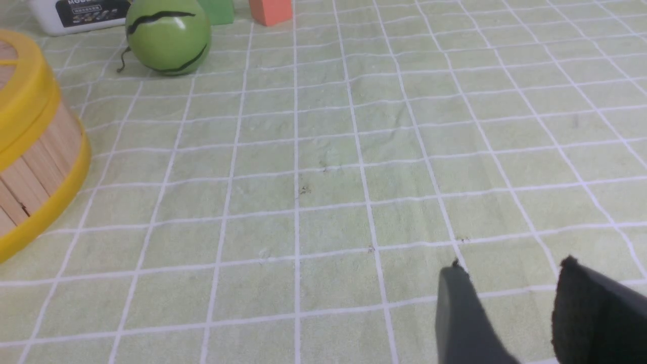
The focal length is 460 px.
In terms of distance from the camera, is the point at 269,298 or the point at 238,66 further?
the point at 238,66

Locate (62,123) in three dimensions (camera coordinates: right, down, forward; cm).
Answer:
(-18.9, -4.5, 33.2)

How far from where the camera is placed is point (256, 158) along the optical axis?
1.175ft

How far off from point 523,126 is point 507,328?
185 millimetres

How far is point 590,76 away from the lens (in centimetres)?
41.0

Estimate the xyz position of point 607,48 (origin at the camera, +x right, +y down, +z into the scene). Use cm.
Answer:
(27.3, -13.2, 44.2)

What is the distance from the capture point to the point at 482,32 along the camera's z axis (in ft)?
1.584

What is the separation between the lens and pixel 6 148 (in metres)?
0.279

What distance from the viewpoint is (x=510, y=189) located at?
31.5 cm

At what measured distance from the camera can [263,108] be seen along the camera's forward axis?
40.9 cm

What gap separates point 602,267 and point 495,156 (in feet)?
0.351

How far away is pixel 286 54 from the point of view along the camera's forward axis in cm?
48.0

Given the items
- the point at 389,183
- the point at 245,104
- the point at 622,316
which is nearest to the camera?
the point at 622,316

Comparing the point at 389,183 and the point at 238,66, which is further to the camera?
the point at 238,66

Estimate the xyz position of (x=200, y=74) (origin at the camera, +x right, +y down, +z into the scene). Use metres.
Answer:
(-0.124, -0.112, 0.461)

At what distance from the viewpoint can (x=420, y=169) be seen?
1.104 ft

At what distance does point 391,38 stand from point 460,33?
0.072 meters

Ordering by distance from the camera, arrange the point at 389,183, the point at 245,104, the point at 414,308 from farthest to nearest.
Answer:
the point at 245,104 > the point at 389,183 > the point at 414,308

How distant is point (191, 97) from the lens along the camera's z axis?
1.407ft

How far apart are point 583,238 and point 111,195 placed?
1.052 ft

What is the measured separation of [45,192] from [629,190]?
393 millimetres

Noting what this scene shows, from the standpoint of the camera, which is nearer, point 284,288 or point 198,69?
point 284,288

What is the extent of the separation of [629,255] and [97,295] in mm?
315
